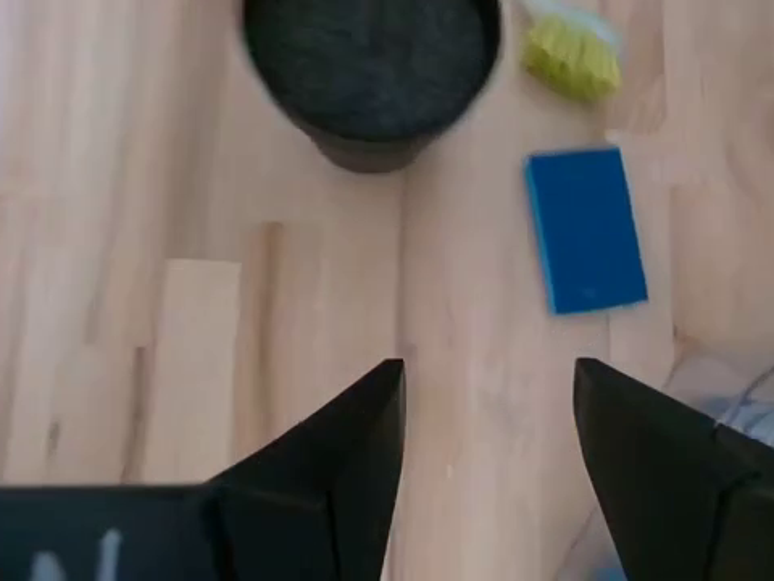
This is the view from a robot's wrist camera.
the blue rectangular sponge estimated length - 103 millimetres
